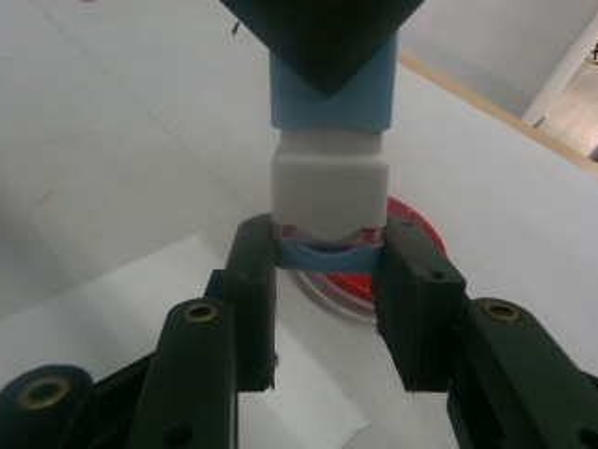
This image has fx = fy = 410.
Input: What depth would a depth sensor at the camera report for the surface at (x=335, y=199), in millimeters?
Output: Approx. 86 millimetres
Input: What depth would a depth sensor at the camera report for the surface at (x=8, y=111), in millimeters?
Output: Approx. 217 millimetres
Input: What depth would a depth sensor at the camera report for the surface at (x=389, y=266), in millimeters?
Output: Approx. 87 millimetres
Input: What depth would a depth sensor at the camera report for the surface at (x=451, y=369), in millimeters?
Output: Approx. 74 millimetres
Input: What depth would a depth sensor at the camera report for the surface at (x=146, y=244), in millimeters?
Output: Approx. 179 millimetres
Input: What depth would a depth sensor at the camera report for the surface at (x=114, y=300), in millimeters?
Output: Approx. 156 millimetres
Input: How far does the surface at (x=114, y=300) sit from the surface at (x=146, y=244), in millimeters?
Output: Approx. 31 millimetres
